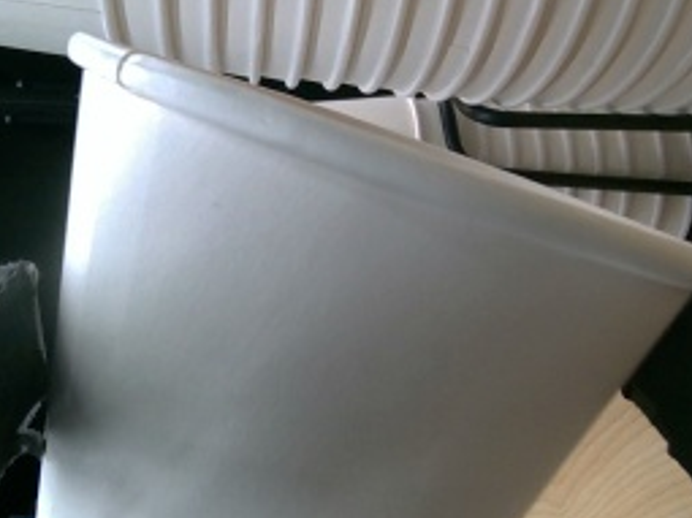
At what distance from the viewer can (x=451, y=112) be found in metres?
0.258

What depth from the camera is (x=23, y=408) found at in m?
0.073

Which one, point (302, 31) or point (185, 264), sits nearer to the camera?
point (185, 264)

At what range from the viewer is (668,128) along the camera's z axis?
0.787 ft

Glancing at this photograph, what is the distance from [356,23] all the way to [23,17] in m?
0.105

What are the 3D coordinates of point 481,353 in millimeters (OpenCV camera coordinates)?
(13, 9, 58)

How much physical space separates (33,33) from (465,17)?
138mm

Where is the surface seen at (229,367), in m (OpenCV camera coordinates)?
(-0.012, 0.011, 0.060)

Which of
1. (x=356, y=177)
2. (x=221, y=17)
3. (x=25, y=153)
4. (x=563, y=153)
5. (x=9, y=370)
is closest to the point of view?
(x=356, y=177)

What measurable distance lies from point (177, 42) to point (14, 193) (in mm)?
1388

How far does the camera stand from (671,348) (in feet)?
0.267

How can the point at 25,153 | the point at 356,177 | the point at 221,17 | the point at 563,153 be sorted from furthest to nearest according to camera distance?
the point at 25,153
the point at 563,153
the point at 221,17
the point at 356,177

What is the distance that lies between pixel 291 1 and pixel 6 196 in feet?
4.654

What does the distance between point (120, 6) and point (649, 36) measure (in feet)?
0.545

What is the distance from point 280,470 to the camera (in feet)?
0.210

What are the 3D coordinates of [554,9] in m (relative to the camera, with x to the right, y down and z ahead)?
(0.063, -0.077, 0.186)

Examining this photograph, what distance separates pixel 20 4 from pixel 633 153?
24.7 cm

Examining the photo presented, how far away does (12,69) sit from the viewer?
1318mm

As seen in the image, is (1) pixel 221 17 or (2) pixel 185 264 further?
(1) pixel 221 17

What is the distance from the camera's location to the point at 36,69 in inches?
52.54

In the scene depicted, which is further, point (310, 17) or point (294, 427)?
point (310, 17)

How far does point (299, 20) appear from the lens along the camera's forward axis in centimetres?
18.1

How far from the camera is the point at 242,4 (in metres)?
0.177
